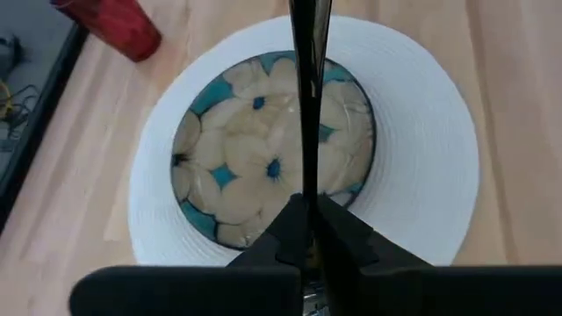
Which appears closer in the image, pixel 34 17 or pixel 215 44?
pixel 215 44

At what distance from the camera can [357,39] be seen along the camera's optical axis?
0.32 m

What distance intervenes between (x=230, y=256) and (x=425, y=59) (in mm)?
282

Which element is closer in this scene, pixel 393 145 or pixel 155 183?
pixel 393 145

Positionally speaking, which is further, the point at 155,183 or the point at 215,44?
the point at 215,44

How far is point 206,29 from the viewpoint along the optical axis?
41.6cm

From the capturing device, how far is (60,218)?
366 mm

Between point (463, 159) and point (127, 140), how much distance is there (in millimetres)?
391

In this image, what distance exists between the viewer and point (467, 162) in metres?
0.25

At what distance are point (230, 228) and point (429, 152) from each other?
197 mm

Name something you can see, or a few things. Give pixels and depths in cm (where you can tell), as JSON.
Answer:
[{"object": "thin dark metal utensil", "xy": [306, 104]}, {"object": "floral bowl", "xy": [273, 150], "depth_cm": 29.7}, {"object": "round white plate", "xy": [421, 158], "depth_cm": 25.7}]

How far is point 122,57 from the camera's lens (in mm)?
451

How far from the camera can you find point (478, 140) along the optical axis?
0.25m

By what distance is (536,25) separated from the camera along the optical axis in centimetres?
27.4

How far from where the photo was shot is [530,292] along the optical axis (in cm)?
3.5

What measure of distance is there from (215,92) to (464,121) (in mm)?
261

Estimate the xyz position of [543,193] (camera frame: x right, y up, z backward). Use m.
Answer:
(0.206, -0.025, -0.223)

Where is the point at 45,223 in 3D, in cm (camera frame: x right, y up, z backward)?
(-31.3, -8.1, -37.0)
